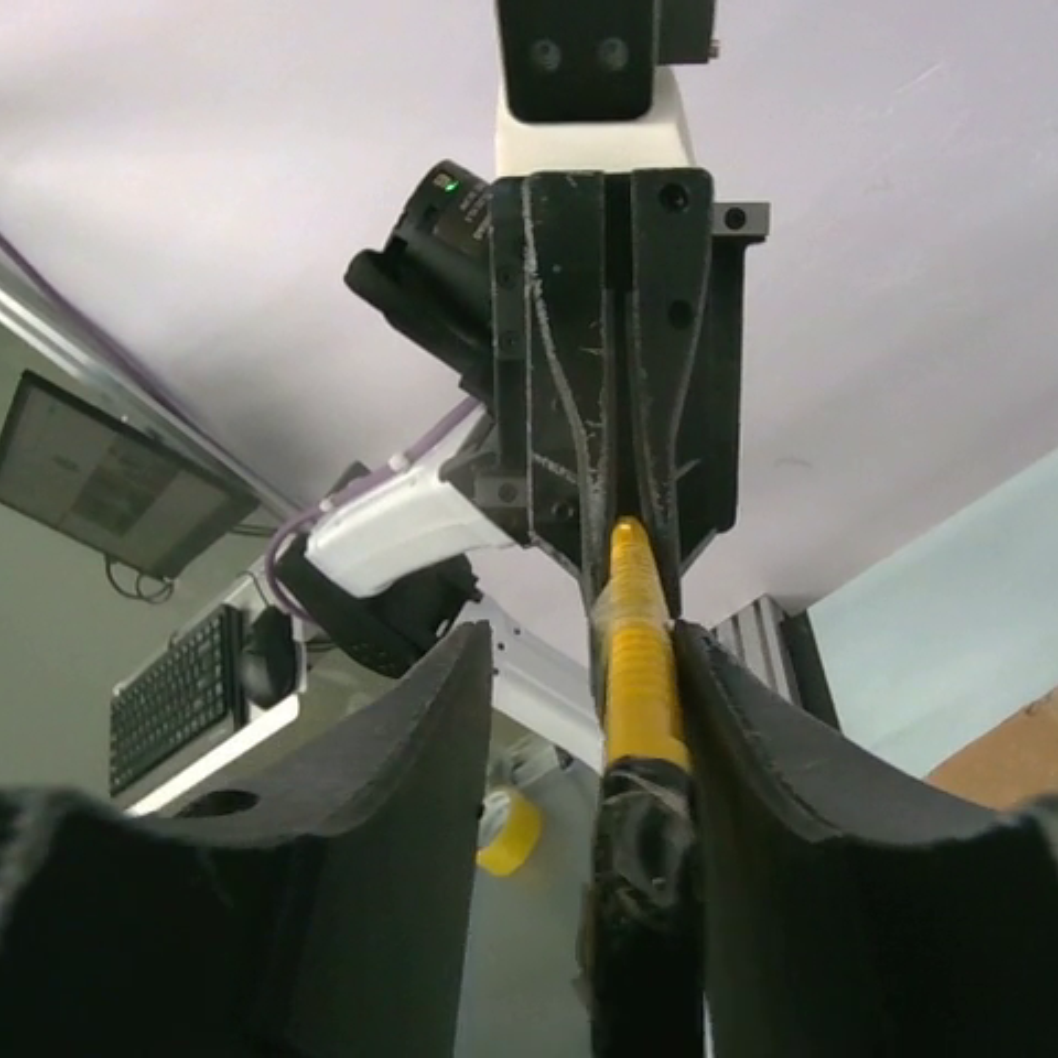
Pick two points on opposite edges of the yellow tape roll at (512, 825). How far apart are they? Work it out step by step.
Physical size ~ 9.5 cm
Opposite edges: (505, 877), (515, 789)
Size in the image = sqrt((515 - 505)**2 + (877 - 789)**2) = 89 px
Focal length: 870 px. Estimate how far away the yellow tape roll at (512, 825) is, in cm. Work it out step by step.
Distance = focal length * physical size / size in the image = 870 * 9.5 / 89 = 92.9 cm
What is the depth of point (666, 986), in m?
0.083
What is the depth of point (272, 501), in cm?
85.4
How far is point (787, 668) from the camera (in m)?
0.853
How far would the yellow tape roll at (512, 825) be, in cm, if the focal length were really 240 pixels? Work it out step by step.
Distance = focal length * physical size / size in the image = 240 * 9.5 / 89 = 25.6 cm
